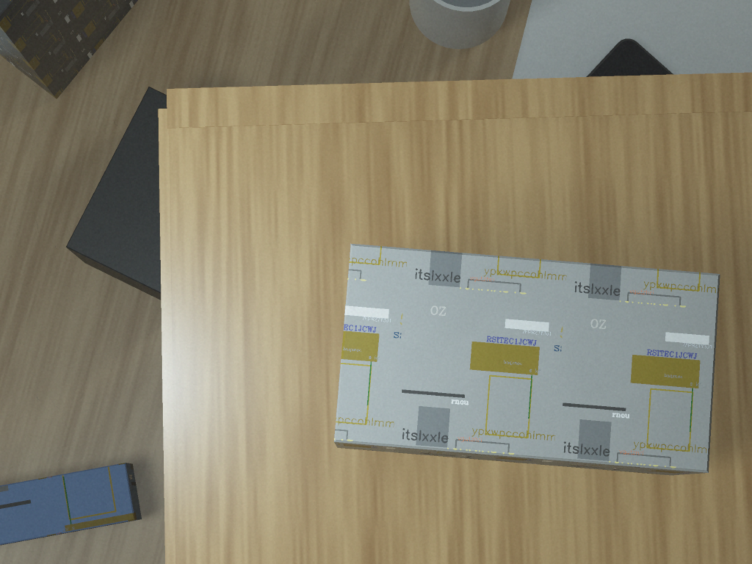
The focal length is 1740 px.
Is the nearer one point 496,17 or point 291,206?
point 291,206

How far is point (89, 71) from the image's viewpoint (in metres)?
1.337

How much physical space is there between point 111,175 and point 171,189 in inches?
21.94

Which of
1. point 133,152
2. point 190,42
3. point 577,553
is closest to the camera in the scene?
point 577,553

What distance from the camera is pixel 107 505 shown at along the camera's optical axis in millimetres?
1256

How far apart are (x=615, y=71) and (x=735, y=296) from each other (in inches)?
26.24

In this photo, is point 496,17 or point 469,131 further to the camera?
point 496,17

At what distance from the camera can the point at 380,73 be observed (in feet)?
4.391

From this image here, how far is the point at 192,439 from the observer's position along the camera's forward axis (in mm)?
681

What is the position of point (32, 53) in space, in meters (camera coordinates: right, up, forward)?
(-0.240, 0.159, 1.217)

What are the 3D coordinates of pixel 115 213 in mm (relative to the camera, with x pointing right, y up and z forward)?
(-185, 49, 1235)

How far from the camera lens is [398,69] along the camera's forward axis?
52.72 inches

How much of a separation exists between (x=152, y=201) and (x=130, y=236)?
2.9 centimetres

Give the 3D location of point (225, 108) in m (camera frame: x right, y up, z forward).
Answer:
(-0.060, 0.069, 0.696)

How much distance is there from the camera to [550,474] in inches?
26.76

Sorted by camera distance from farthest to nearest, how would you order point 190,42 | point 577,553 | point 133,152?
point 190,42, point 133,152, point 577,553

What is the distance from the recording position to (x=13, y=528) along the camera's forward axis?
125.4 centimetres

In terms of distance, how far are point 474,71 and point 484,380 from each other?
2.485 ft

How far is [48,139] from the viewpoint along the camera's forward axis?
1.331m

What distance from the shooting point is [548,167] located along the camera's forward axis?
0.695 metres

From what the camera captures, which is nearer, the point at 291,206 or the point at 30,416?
the point at 291,206

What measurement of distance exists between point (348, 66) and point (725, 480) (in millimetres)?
720

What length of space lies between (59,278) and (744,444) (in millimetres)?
745
